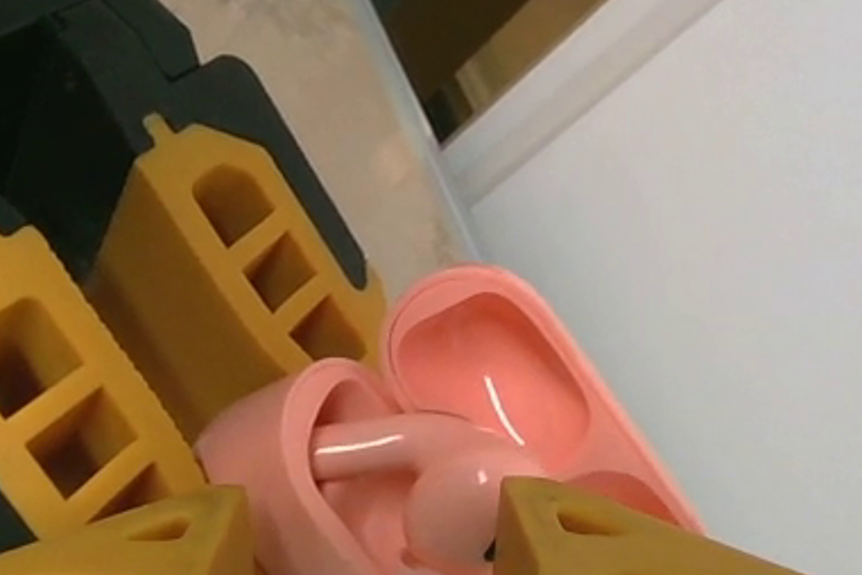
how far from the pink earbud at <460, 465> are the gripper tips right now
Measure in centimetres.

About 1.1 centimetres.

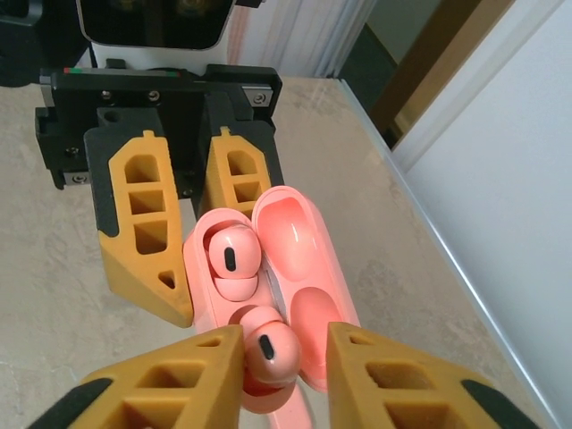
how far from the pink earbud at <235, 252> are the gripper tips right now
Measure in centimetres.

About 2.8 centimetres.

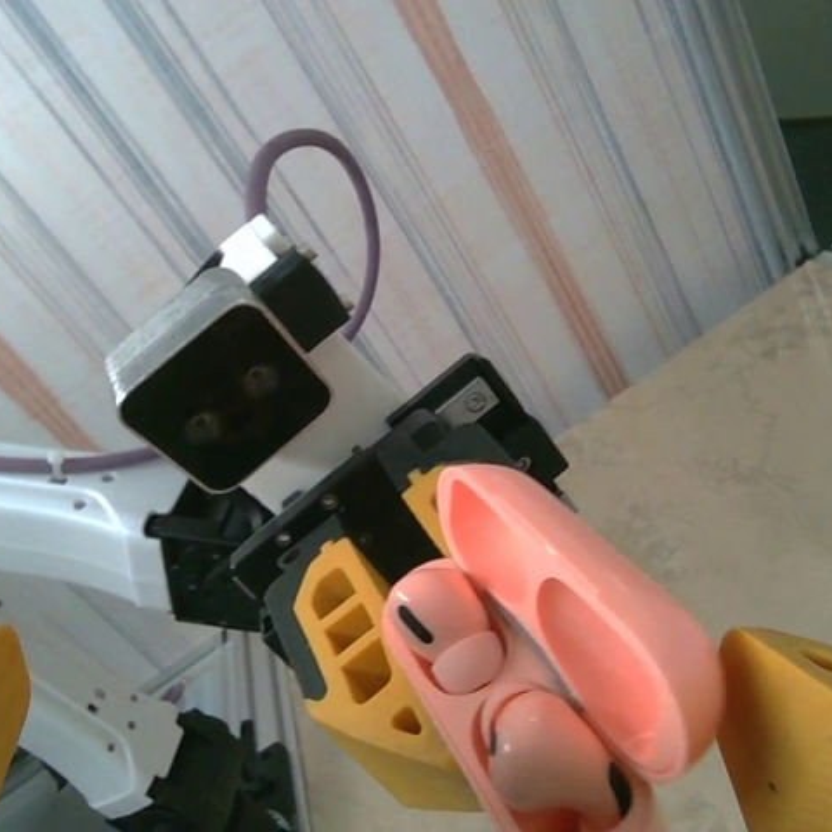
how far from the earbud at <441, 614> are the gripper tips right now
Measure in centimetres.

About 2.2 centimetres.

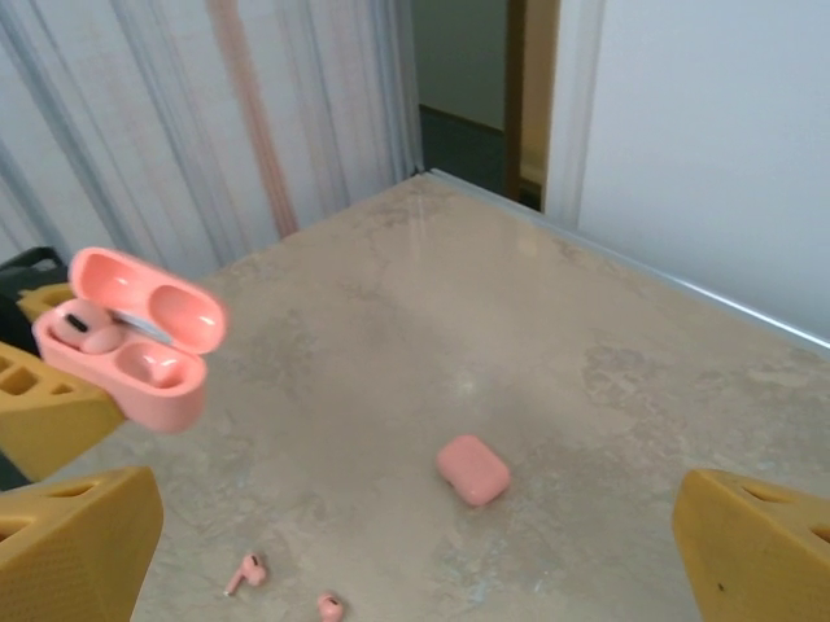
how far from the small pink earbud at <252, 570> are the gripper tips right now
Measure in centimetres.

About 35.1 centimetres.

